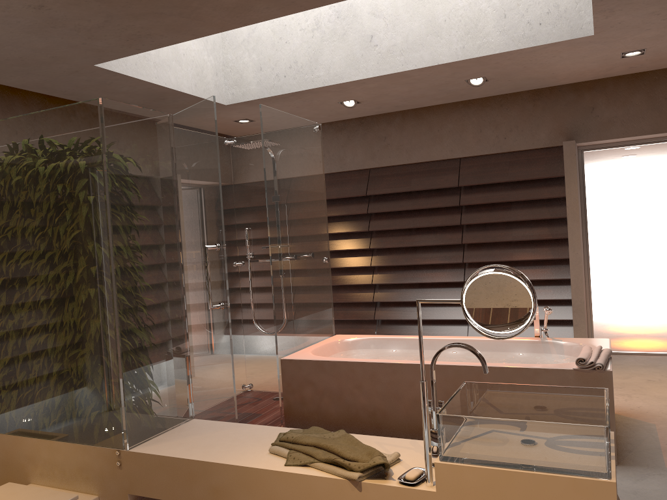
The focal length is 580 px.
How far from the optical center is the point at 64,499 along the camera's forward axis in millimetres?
1930

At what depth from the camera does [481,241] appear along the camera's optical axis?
5.63 meters

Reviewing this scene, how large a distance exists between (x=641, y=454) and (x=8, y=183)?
11.0ft

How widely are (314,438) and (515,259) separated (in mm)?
4116

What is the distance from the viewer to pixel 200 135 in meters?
3.68

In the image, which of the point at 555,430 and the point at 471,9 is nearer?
the point at 555,430

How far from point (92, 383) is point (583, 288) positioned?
14.2ft

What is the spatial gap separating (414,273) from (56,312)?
432 cm

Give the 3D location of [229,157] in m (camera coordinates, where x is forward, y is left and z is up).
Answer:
(5.00, 0.90, 0.80)

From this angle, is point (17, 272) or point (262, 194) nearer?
point (17, 272)

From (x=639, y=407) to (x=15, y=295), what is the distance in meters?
3.82

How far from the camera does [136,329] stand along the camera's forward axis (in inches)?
79.7

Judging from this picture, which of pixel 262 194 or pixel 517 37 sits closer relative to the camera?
pixel 517 37

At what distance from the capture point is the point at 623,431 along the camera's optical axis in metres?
3.49

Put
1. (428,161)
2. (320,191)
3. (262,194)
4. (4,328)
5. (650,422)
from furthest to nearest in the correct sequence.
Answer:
1. (428,161)
2. (262,194)
3. (320,191)
4. (650,422)
5. (4,328)

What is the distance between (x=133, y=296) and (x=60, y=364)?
38 cm

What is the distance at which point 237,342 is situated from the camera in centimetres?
496

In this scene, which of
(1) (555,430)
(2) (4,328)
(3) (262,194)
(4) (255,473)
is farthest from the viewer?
(3) (262,194)

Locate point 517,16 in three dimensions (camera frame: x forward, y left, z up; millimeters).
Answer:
(3981, -1268, 1609)

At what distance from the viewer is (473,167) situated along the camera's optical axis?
5.73 metres

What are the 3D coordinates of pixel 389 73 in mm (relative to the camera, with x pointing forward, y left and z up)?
(4393, -429, 1340)

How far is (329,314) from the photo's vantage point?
181 inches

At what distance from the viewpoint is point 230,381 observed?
3.59 m
